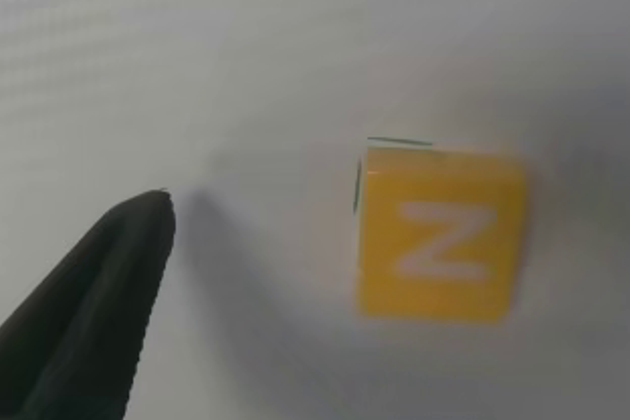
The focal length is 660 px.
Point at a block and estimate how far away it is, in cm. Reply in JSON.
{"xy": [441, 198], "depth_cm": 11.6}
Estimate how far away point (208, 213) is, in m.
0.135
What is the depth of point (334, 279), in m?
0.141
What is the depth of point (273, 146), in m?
0.129
